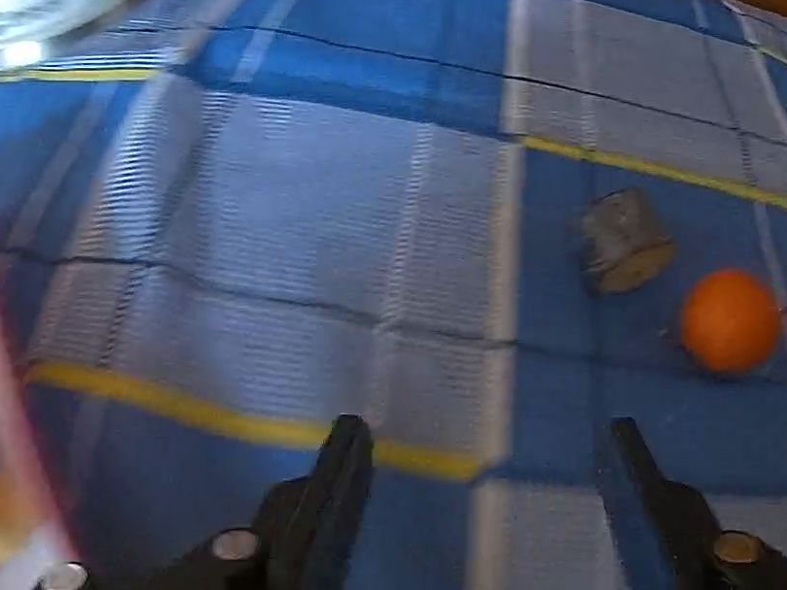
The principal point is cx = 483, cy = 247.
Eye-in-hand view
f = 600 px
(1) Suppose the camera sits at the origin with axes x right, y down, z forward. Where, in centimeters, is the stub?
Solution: (5.1, -1.1, 21.3)
